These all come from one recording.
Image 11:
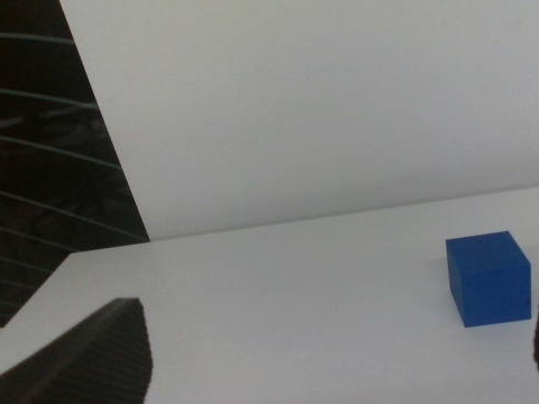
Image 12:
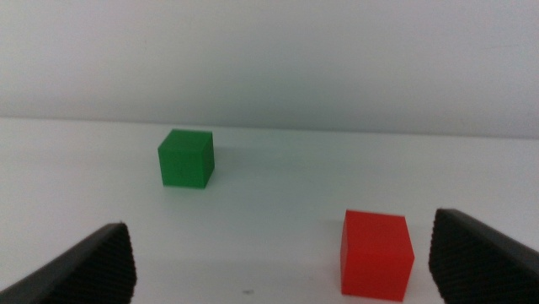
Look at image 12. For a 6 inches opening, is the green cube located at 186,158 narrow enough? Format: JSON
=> {"answer": true}
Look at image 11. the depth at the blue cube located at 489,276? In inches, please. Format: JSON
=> {"answer_in": 14.6}
